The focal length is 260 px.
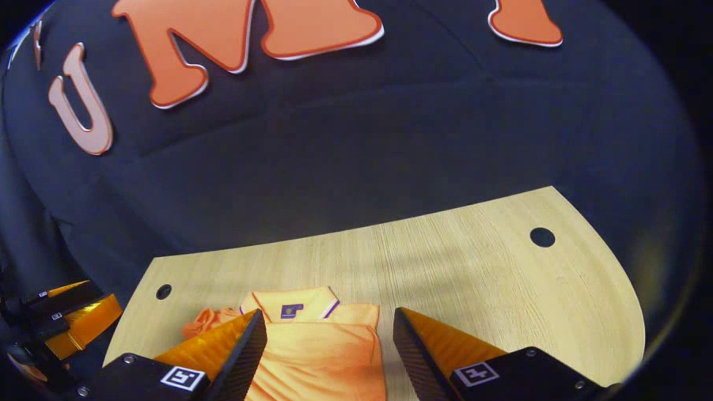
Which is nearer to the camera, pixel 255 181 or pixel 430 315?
pixel 430 315

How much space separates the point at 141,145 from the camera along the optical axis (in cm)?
32.6

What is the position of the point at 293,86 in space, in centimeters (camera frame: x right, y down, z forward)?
(-7.8, -17.4, 30.0)

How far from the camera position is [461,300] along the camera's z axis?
318 mm

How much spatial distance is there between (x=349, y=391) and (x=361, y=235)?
0.325m

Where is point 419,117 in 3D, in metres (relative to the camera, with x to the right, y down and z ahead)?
(0.094, -0.137, 0.345)

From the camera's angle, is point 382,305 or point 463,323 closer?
point 463,323

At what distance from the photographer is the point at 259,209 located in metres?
0.455

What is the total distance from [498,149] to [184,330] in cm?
67.7

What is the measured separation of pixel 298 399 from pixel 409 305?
21.6 centimetres

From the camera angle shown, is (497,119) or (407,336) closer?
(407,336)

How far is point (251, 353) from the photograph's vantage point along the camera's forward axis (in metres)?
0.098

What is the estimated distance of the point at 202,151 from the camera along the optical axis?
1.163 ft

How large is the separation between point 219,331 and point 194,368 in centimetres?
3.6

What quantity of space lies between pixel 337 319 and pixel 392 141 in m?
0.307

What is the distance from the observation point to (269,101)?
312mm

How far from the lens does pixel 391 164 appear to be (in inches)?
15.90

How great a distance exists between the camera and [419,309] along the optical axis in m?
0.325

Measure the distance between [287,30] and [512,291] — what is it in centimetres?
50.5

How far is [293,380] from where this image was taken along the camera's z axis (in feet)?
0.797

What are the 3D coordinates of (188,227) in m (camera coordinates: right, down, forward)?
(-0.381, 0.068, 0.484)
